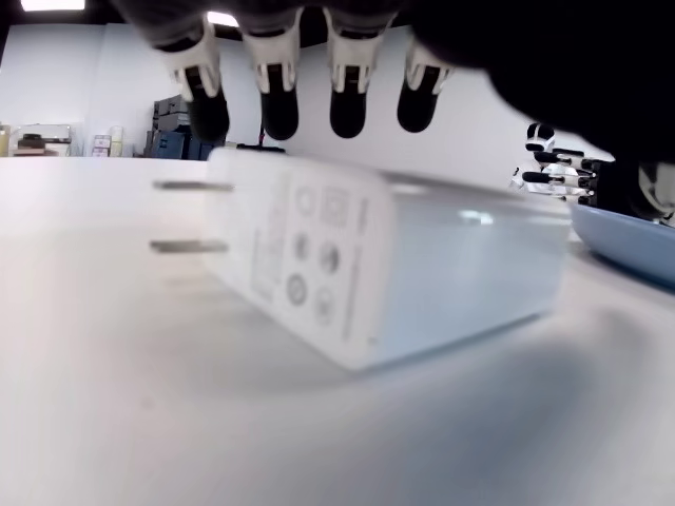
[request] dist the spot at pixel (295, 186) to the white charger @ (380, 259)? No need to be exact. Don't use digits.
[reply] one inch
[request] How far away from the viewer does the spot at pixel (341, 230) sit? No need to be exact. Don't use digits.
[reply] three inches
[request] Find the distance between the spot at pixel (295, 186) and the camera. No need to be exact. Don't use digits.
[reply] three inches
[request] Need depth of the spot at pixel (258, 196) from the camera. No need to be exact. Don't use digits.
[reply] three inches
